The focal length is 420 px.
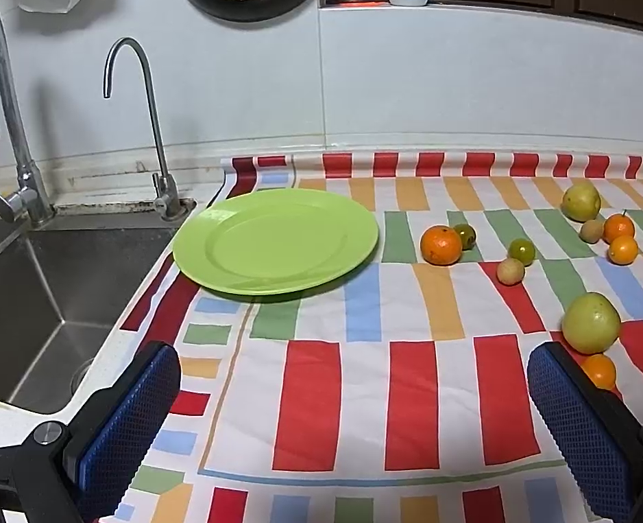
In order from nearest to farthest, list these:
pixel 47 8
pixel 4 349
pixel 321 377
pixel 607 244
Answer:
pixel 321 377 → pixel 607 244 → pixel 47 8 → pixel 4 349

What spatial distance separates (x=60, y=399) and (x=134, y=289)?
22.3 centimetres

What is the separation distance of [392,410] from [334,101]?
448mm

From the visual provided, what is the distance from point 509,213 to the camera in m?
0.492

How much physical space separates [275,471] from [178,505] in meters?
0.066

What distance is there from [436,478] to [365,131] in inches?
19.40

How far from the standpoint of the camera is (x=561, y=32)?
0.475 metres

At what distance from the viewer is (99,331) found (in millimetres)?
674

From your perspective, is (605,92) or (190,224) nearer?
(190,224)

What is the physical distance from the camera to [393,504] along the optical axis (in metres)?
0.215

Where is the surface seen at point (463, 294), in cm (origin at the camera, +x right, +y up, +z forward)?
(12.9, -3.1, 37.0)

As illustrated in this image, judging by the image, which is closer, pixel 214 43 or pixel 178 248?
pixel 178 248

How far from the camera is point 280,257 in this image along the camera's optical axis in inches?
17.17

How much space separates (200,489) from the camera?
23.0 cm

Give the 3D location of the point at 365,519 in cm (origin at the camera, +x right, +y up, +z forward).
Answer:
(2.2, -14.9, 20.9)

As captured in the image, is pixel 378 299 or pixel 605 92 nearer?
pixel 378 299

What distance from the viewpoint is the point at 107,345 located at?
0.345 m

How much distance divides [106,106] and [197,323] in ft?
1.505

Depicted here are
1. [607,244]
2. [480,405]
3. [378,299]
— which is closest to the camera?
[480,405]

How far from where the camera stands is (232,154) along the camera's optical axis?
61.8 cm

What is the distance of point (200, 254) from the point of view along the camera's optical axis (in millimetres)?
431

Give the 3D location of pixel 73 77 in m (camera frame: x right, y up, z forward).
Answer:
(-0.425, 0.295, 0.570)

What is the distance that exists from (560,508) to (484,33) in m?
0.566
